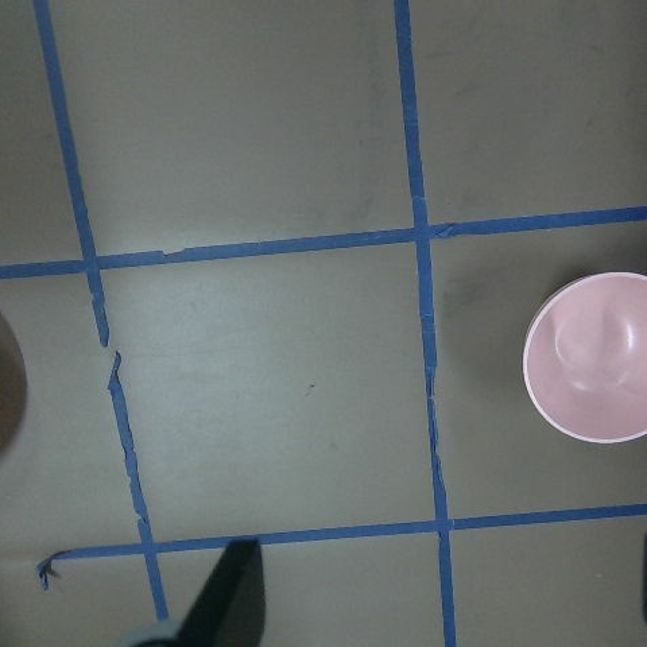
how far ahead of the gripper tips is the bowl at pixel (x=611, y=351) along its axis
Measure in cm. 31.3cm.
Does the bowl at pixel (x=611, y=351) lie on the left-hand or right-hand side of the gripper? Right.
